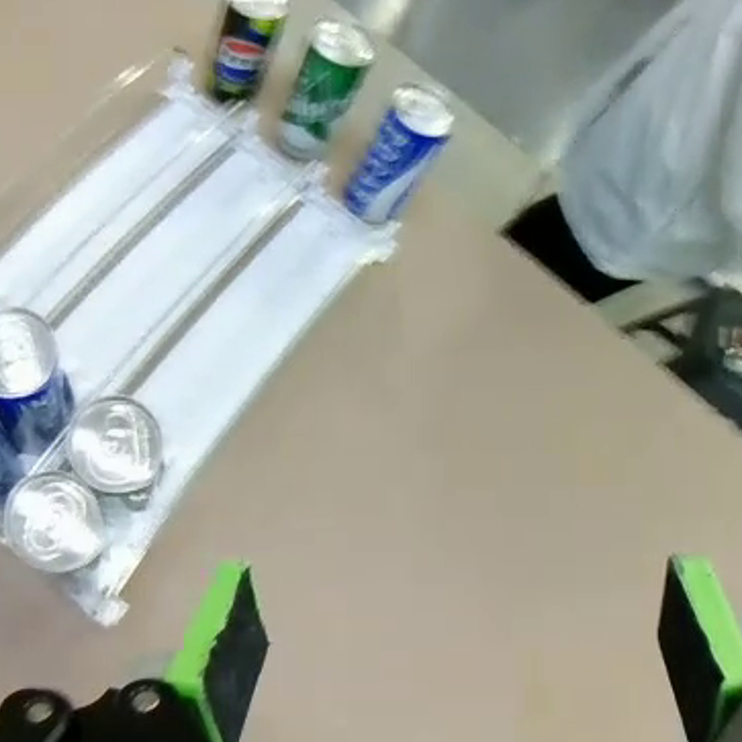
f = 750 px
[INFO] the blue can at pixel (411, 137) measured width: 0.044 metres
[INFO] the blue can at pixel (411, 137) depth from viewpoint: 0.531 metres
